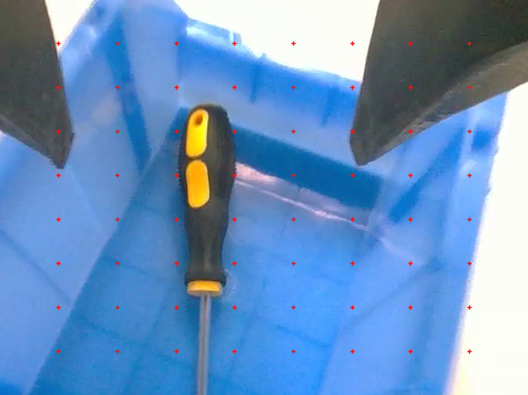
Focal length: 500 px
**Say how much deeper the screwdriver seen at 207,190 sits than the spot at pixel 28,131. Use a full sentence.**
In this image, the screwdriver seen at 207,190 is behind the spot at pixel 28,131 by roughly 5.5 inches.

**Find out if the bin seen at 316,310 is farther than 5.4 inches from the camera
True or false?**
true

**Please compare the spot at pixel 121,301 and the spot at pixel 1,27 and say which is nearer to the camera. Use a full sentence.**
In this photo, of the spot at pixel 121,301 and the spot at pixel 1,27, the one closer to the camera is the spot at pixel 1,27.

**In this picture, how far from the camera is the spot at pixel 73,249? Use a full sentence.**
The spot at pixel 73,249 sits 8.6 inches from the camera.

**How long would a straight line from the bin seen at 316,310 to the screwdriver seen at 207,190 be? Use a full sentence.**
The bin seen at 316,310 and the screwdriver seen at 207,190 sit about 3.2 inches from each other.

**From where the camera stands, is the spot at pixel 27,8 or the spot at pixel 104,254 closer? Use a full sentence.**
Depth-wise, of the spot at pixel 27,8 and the spot at pixel 104,254, the nearer is the spot at pixel 27,8.

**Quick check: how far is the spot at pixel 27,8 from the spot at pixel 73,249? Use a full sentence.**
In the real scene, the spot at pixel 27,8 and the spot at pixel 73,249 are separated by 5.2 inches, point to point.

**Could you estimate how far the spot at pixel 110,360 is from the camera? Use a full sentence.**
The spot at pixel 110,360 has a depth from the camera of 9.1 inches.

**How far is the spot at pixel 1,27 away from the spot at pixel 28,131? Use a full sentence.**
A string stretched from the spot at pixel 1,27 to the spot at pixel 28,131 would measure 1.0 inches.

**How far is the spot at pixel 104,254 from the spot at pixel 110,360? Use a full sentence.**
Measured point to point, the spot at pixel 104,254 and the spot at pixel 110,360 are 2.2 inches apart.

